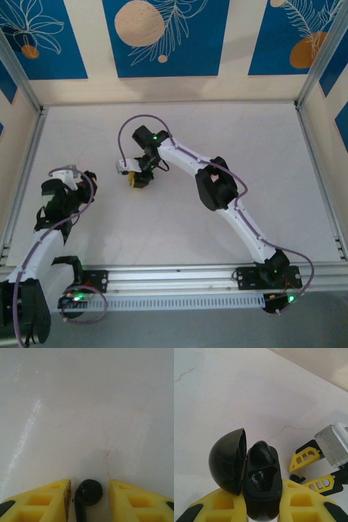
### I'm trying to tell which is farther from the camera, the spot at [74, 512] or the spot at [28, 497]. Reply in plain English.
Of the spot at [74, 512] and the spot at [28, 497], the more remote from the camera is the spot at [74, 512].

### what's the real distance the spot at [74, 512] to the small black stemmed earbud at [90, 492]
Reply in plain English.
A straight line from the spot at [74, 512] to the small black stemmed earbud at [90, 492] would be 0.7 inches long.

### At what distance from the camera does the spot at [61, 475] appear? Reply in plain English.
In this image, the depth of the spot at [61, 475] is roughly 3.9 inches.

